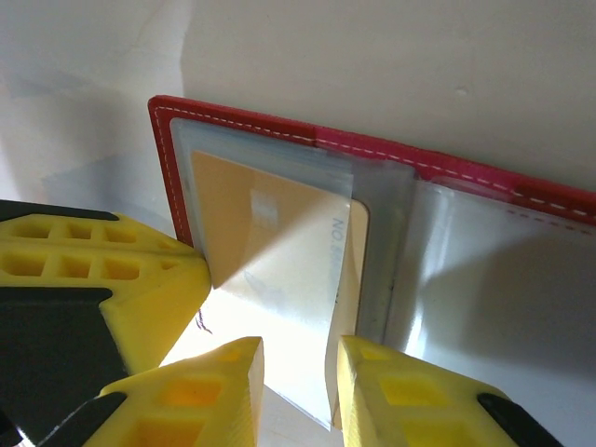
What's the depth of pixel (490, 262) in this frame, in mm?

Approx. 72 millimeters.

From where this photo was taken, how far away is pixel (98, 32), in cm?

Approx. 11.8 centimeters.

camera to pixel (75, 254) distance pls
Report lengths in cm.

Approx. 10.7 centimeters.

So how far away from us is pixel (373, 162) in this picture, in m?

Approx. 0.078 meters.

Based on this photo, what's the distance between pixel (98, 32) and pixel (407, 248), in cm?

Approx. 11.8 centimeters.

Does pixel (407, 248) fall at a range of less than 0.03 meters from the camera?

No.

